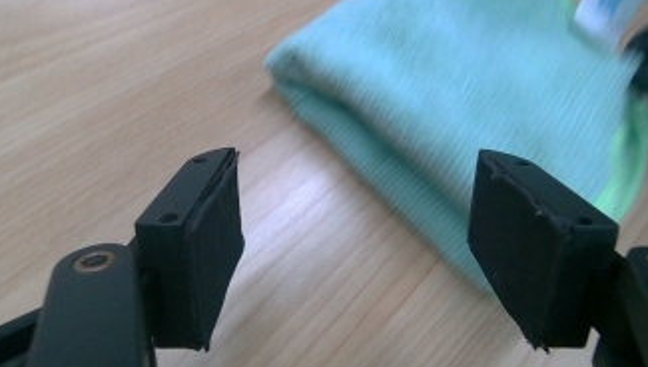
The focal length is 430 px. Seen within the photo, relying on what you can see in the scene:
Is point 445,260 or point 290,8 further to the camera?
point 290,8

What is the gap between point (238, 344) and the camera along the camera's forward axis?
0.13 metres

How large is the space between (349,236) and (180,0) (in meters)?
0.13

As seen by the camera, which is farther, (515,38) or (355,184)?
(515,38)

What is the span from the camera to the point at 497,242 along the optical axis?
9.1 centimetres

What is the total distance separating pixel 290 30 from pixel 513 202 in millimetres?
135

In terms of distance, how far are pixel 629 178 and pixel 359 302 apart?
12.0 centimetres

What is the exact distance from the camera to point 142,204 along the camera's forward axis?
0.15m

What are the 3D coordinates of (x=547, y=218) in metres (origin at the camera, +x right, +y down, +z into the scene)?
(0.039, 0.006, 0.074)

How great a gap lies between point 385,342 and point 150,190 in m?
0.10

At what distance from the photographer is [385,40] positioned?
0.17 metres

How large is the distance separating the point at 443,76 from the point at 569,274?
0.11 metres

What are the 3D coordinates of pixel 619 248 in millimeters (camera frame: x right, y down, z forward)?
(112, 25, 161)

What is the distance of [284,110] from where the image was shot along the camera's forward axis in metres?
0.17

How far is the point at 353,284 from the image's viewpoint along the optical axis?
0.478 ft

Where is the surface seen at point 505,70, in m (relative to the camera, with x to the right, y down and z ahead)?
(0.074, -0.046, 0.175)

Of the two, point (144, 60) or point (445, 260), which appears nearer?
point (445, 260)

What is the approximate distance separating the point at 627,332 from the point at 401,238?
90mm

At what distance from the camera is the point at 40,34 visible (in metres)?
0.17

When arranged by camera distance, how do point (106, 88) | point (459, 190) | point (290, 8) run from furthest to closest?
point (290, 8) → point (106, 88) → point (459, 190)

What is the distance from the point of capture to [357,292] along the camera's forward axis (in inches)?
5.70

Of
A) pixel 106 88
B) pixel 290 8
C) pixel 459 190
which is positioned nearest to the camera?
pixel 459 190

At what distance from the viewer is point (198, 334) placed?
0.255ft
